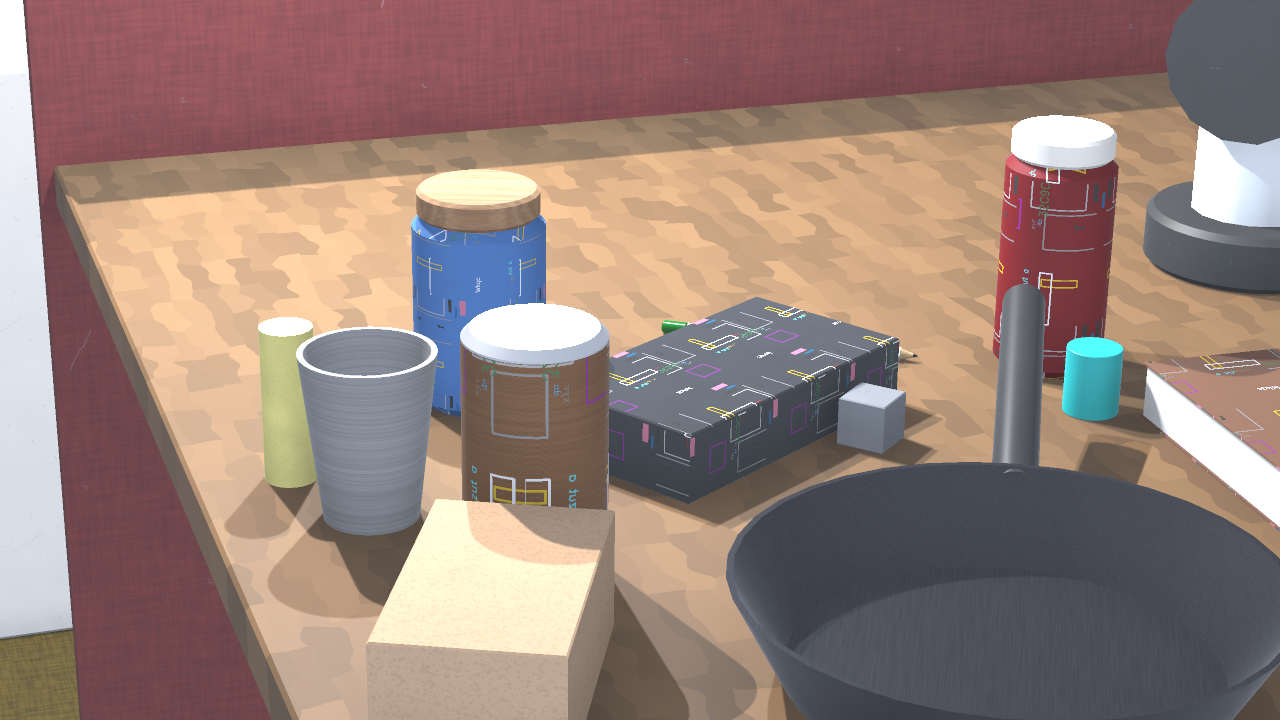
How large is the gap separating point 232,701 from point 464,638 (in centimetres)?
98.5

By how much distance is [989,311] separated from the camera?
4.863 ft

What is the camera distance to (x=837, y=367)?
1297mm

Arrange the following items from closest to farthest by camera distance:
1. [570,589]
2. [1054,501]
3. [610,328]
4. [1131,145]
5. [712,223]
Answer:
[570,589]
[1054,501]
[610,328]
[712,223]
[1131,145]

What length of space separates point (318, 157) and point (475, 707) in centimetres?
83.9

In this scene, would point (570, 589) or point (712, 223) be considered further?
point (712, 223)

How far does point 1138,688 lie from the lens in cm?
105.2

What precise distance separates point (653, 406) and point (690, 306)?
247 millimetres

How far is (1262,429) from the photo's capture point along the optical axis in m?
1.244

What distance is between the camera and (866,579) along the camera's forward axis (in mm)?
1141

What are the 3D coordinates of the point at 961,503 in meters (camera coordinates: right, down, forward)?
(0.148, 0.066, 1.161)

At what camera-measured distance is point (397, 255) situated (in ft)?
5.124

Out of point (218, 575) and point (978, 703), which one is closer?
point (978, 703)

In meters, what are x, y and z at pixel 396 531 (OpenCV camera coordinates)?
(-0.116, 0.081, 1.193)

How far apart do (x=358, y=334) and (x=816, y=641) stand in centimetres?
27.8

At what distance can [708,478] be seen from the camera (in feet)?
4.043

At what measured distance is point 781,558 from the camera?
1109 millimetres
